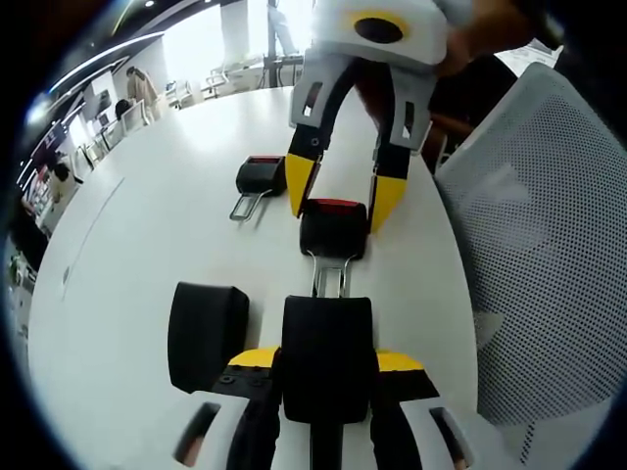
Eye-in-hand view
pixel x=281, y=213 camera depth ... 0.182 m
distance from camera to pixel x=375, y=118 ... 0.141 m
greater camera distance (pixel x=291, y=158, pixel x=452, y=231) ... Pixel x=452, y=231
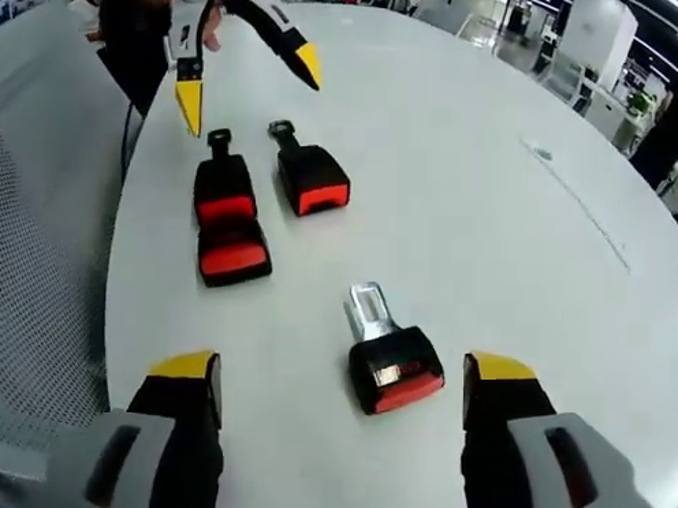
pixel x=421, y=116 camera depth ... 0.402 m
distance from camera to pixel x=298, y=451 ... 0.143 m
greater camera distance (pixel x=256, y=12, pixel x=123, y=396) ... Pixel x=256, y=12
